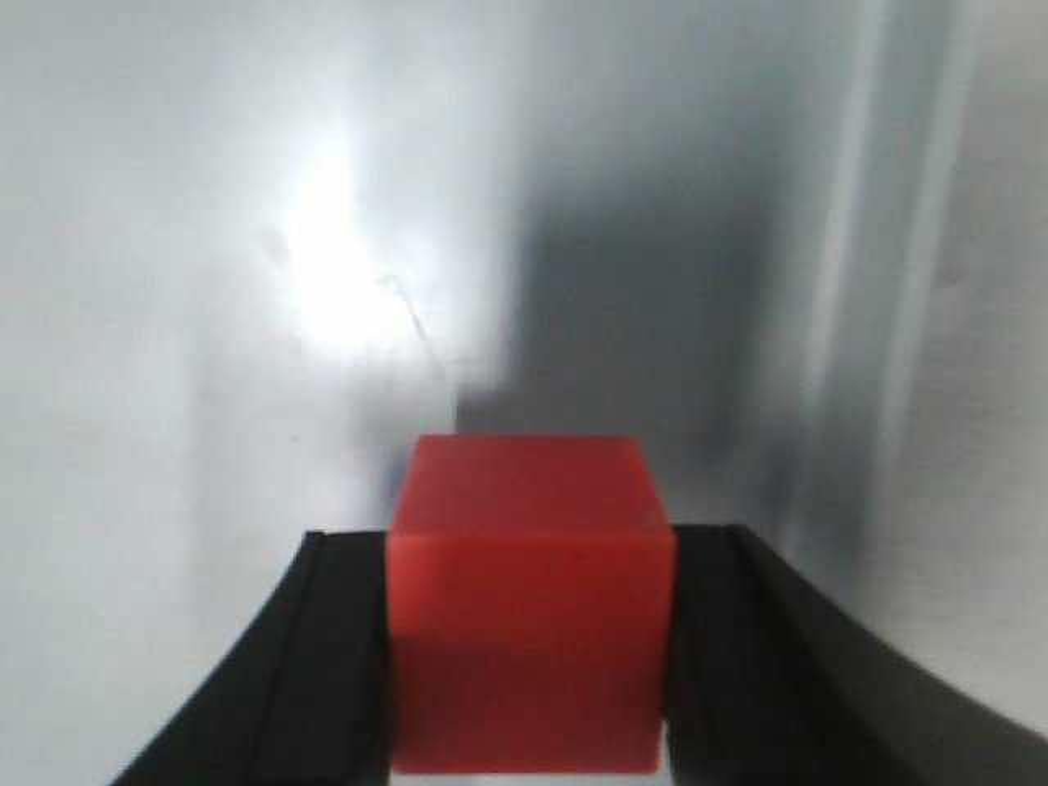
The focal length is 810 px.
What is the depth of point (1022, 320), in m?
0.151
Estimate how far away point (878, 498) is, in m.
0.161
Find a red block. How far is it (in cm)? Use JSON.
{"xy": [533, 547], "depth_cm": 9.2}
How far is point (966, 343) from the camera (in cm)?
15.2
